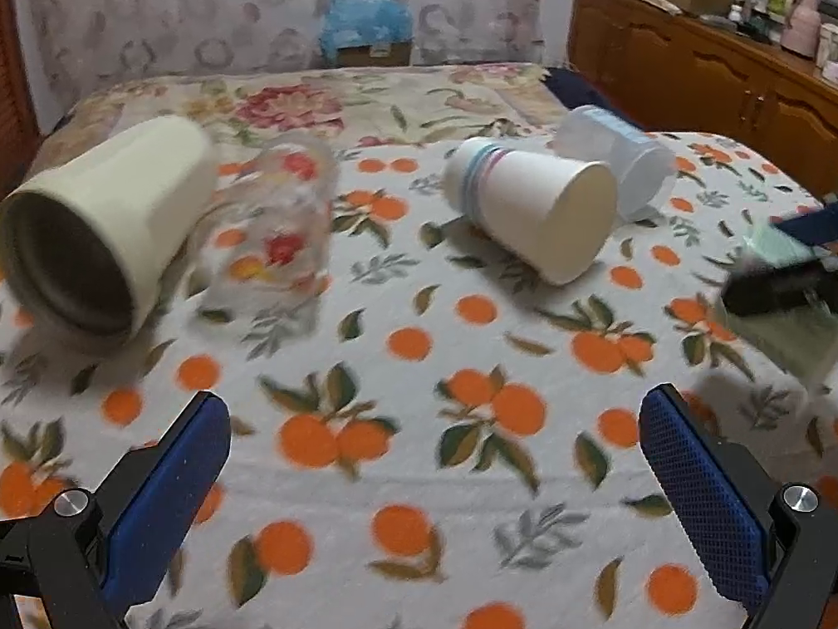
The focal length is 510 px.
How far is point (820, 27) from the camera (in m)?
1.261
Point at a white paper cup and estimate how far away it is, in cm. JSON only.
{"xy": [545, 207], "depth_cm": 24.5}
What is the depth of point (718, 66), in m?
1.446
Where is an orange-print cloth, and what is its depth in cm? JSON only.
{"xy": [434, 552], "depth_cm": 15.8}
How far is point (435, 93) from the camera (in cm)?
131.4
